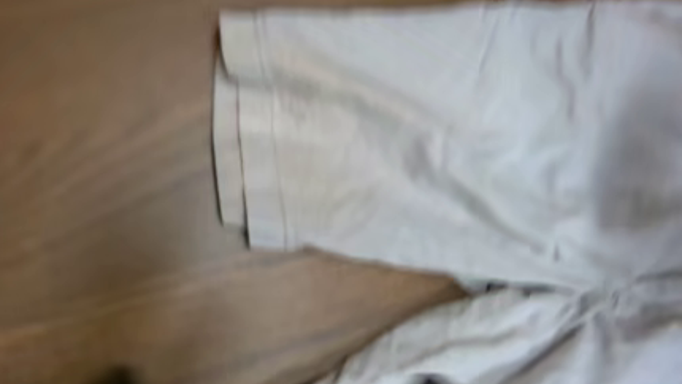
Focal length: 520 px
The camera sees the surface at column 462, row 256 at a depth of 43 centimeters.
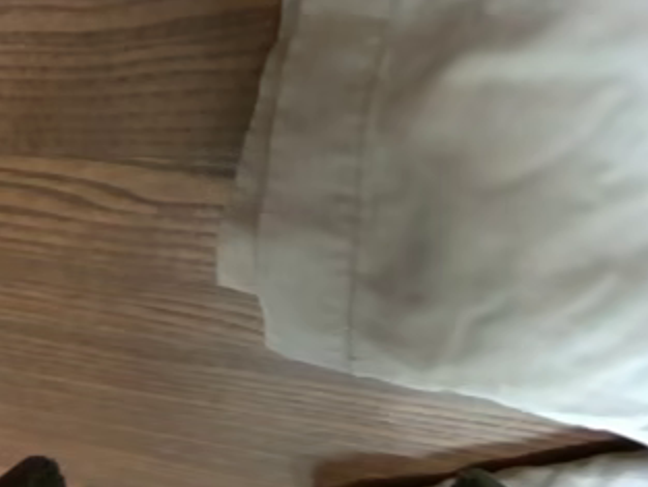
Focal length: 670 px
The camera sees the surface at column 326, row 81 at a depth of 19 centimeters.
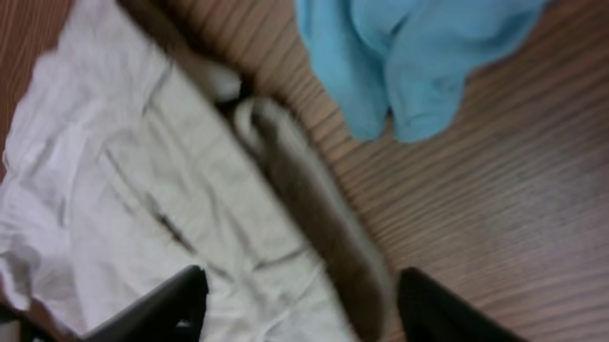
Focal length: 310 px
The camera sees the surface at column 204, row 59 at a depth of 20 centimeters.
